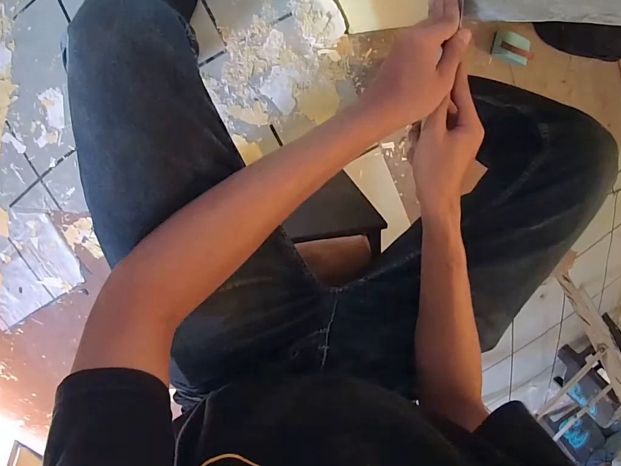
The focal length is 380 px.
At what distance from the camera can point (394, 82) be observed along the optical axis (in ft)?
0.95

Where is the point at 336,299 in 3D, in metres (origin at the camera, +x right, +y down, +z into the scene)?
(0.031, 0.081, 0.451)

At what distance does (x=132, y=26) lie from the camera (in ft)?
0.67

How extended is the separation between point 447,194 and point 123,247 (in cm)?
29.0

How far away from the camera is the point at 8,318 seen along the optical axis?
2.937 feet

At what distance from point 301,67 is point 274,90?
77 mm

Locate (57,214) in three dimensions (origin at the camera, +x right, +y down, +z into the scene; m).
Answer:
(-0.639, -0.029, 0.792)

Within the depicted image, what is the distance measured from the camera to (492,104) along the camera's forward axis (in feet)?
1.60

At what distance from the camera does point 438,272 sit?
349 millimetres

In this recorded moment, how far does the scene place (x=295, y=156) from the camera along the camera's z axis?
289 mm

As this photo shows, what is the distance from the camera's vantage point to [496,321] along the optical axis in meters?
0.42

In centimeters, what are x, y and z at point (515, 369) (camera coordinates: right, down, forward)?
(88.9, 62.3, 139.7)

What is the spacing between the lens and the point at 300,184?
29.6 cm

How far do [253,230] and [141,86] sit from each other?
0.14 meters

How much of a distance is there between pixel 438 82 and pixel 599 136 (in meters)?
0.26

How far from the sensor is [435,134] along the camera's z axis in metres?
0.32
